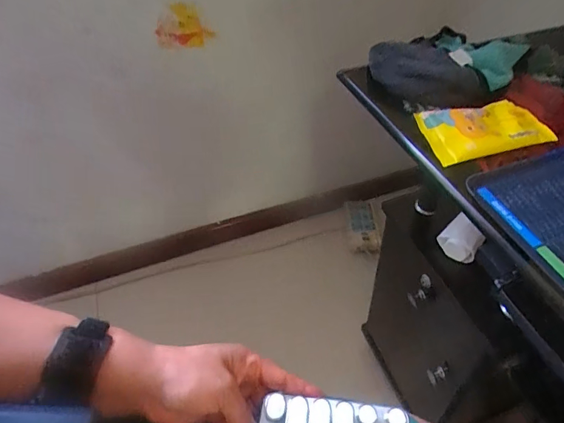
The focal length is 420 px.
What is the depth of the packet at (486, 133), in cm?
44.1
